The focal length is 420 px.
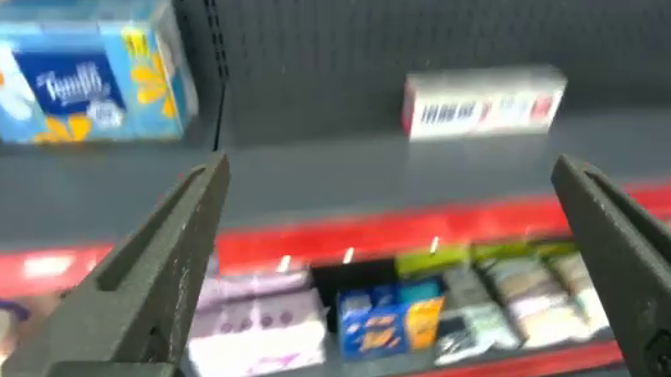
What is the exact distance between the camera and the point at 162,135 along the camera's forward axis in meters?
0.530

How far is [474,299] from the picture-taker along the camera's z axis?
776 millimetres

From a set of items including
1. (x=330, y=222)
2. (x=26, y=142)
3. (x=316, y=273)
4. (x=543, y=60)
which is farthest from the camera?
(x=316, y=273)

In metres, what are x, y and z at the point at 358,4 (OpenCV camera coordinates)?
(0.034, -0.258, 0.584)

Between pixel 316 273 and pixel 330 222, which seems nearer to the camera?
pixel 330 222

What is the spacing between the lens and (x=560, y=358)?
0.745 m

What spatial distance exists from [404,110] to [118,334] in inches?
18.78

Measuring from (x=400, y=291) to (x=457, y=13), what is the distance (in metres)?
0.436

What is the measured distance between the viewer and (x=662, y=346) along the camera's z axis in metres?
0.076

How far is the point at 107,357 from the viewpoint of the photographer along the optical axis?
0.075 meters

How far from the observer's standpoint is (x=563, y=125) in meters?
0.530

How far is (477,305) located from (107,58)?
2.273 ft

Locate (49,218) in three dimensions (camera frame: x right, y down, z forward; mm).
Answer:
(-287, 30, 441)

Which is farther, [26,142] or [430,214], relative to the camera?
[26,142]

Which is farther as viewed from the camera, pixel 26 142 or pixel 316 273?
pixel 316 273

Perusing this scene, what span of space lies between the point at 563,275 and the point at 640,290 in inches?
33.88

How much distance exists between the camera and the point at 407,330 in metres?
0.691

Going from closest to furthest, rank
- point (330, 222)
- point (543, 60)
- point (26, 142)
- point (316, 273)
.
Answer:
point (330, 222)
point (26, 142)
point (543, 60)
point (316, 273)

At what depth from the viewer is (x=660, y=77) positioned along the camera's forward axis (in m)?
0.626

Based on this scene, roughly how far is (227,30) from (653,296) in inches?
24.00

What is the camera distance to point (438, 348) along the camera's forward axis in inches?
28.79

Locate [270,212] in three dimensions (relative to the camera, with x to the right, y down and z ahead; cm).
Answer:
(-6.4, 2.4, 42.8)

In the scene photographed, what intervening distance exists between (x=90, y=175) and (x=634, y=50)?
32.78 inches
